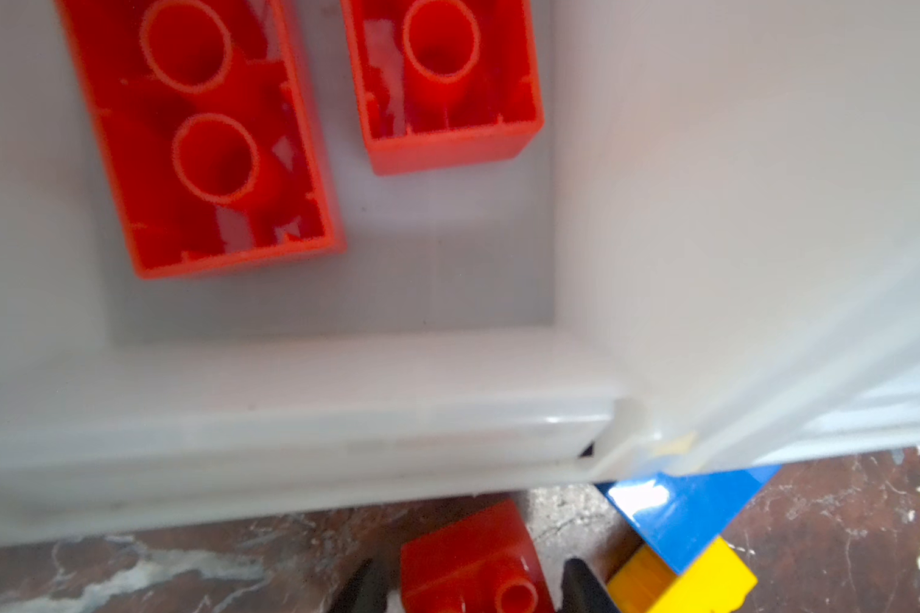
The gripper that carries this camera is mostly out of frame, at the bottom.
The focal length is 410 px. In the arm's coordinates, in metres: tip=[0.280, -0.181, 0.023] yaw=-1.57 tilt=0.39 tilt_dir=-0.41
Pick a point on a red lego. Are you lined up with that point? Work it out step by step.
Red lego: at (477, 600)
Spot straight below the gripper: (469, 586)
Offset right in the image ≈ 0.001 m
Offset up in the image ≈ -0.001 m
Image right, in the arm's axes = (cos(yaw), sin(yaw)) = (cos(-1.57), sin(-1.57)) = (0.001, -1.000)
Image up, in the arm's axes = (-sin(yaw), cos(yaw)) = (1.000, 0.001)
Move = offset right * image right + offset up * image up = 0.001 * (0.001, -1.000) + (-0.001) * (1.000, 0.001) = (-0.001, -0.001) m
New position = tip + move = (0.280, -0.181) + (-0.001, -0.001) = (0.279, -0.182) m
Distance to move = sqrt((-0.001)^2 + (-0.001)^2) = 0.001 m
Lined up (within 0.02 m)? 0.001 < 0.02, so yes
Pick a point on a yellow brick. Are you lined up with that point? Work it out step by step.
Yellow brick: at (676, 607)
Spot straight below the gripper: (469, 586)
Offset right in the image ≈ 0.054 m
Offset up in the image ≈ -0.013 m
Image right, in the arm's axes = (cos(yaw), sin(yaw)) = (cos(-1.57), sin(-1.57)) = (0.001, -1.000)
Image up, in the arm's axes = (-sin(yaw), cos(yaw)) = (1.000, 0.001)
Move = offset right * image right + offset up * image up = 0.054 * (0.001, -1.000) + (-0.013) * (1.000, 0.001) = (-0.013, -0.054) m
New position = tip + move = (0.280, -0.181) + (-0.013, -0.054) = (0.267, -0.235) m
Distance to move = sqrt((-0.013)^2 + (-0.054)^2) = 0.056 m
Lined up (within 0.02 m)? 0.056 >= 0.02, so no
